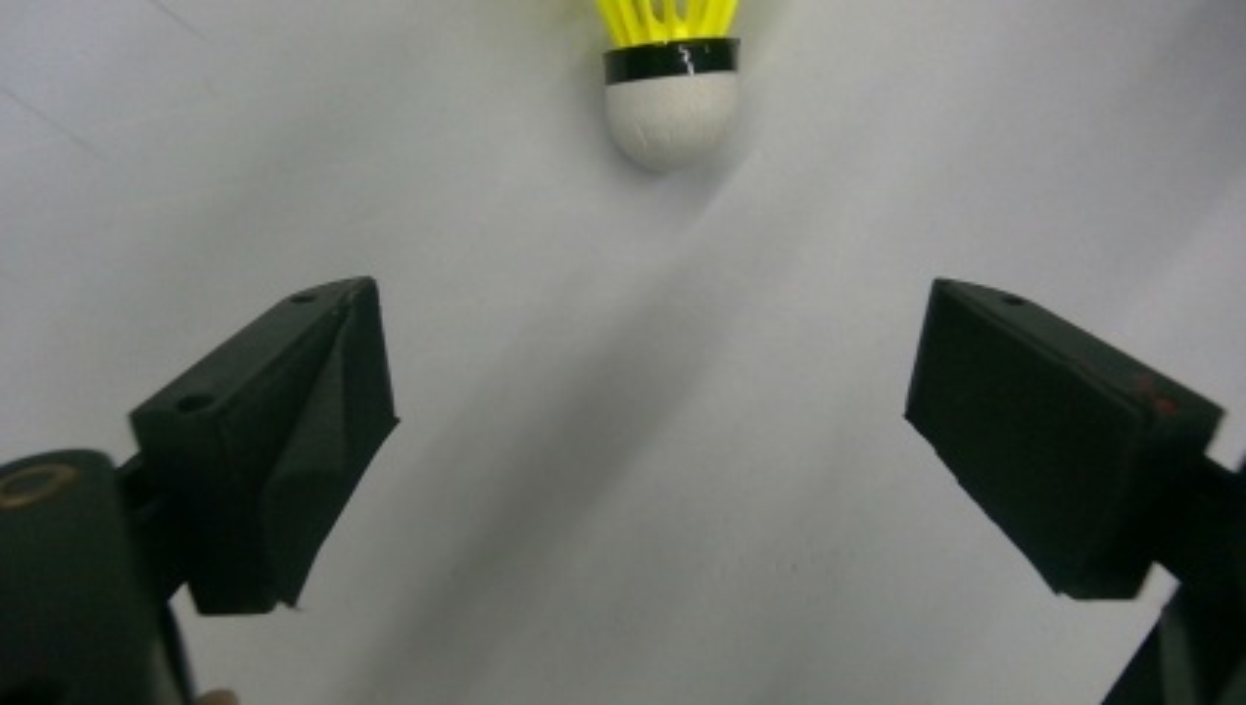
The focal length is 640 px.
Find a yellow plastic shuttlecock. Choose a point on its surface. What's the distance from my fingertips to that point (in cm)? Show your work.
Where the fingertips would meet: pixel (651, 325), depth ≈ 10.8 cm
Yellow plastic shuttlecock: pixel (671, 83), depth ≈ 11.9 cm
Ahead = object depth − fingertip depth = 11.9 − 10.8 = 1.1 cm
Right of the fingertips ≈ 0.4 cm
Down from the fingertips ≈ -4.6 cm
Total distance = √(ahead² + right² + down²) = √(1.1² + 0.4² + (-4.6)²) = 4.7 cm
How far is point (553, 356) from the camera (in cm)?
14.5
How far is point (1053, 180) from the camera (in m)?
0.16
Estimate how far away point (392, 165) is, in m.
0.14
